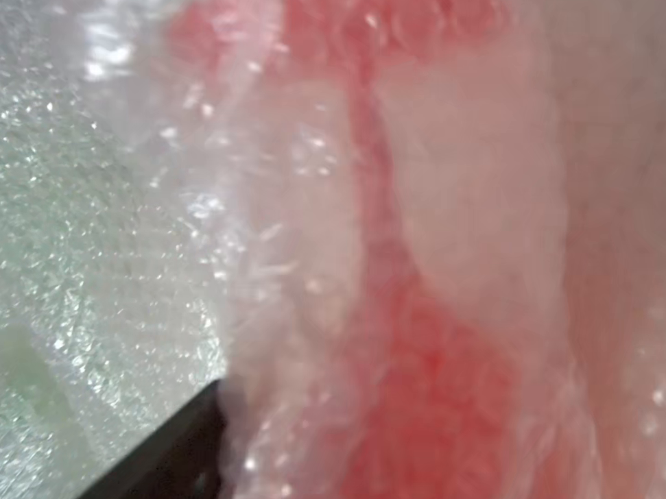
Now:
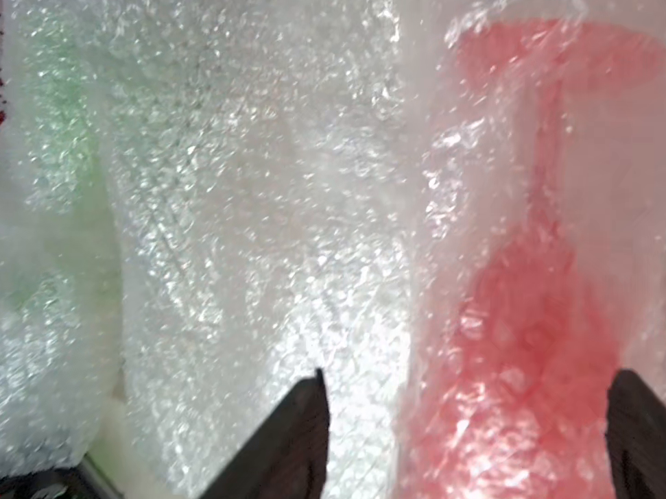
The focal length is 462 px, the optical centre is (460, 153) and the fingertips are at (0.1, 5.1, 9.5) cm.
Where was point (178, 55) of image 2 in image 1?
[14, 146]
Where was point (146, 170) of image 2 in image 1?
[29, 278]
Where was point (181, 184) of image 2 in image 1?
[72, 282]
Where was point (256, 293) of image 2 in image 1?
[165, 385]
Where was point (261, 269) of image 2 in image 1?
[159, 361]
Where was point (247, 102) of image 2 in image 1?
[98, 178]
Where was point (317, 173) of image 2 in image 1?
[184, 243]
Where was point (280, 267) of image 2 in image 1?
[174, 357]
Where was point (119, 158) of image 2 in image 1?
out of view
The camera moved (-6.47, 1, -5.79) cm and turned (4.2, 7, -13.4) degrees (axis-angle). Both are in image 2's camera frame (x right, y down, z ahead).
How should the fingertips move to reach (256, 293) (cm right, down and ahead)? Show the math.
In image 1: (165, 385)
Lens distortion: small
Without the rotation = (165, 385) rotated by (-4.2, -7, 13.4) degrees = (6, 362)
Parallax in x = 6 - 256 = -250 px
Pixels from centre = 6 - 460 = -454 px
Depth = (focal length · move right - pixels from centre · move ahead) / parallax = (462 · (-6.47) - (-454) · (-5.79)) / (-250) = (-2989.14 - 2628.66) / (-250) = -5617.8 / (-250) = 22.5 cm
Right of the camera ≈ -10.0 cm
Down from the camera ≈ 6.4 cm
From the fingertips = (right, down, depth) - fingertips = (-10.0, 6.4, 22.5) - (0.1, 5.1, 9.5) = (-10.1, 1.3, 13.0) cm
Between the fingers? no
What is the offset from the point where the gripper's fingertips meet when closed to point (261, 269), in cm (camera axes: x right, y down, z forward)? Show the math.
In image 1: (159, 361)
Lens distortion: small
Without the rotation = (159, 361) rotated by (-4.2, -7, 13.4) degrees = (7, 333)
Parallax in x = 7 - 261 = -254 px
Pixels from centre = 7 - 460 = -453 px
Depth = (focal length · move right - pixels from centre · move ahead) / parallax = (462 · (-6.47) - (-453) · (-5.79)) / (-254) = (-2989.14 - 2622.87) / (-254) = -5612.01 / (-254) = 22.1 cm
Right of the camera ≈ -9.5 cm
Down from the camera ≈ 5.2 cm
From the fingertips = (right, down, depth) - fingertips = (-9.5, 5.2, 22.1) - (0.1, 5.1, 9.5) = (-9.6, 0.1, 12.6) cm
Between the fingers? no
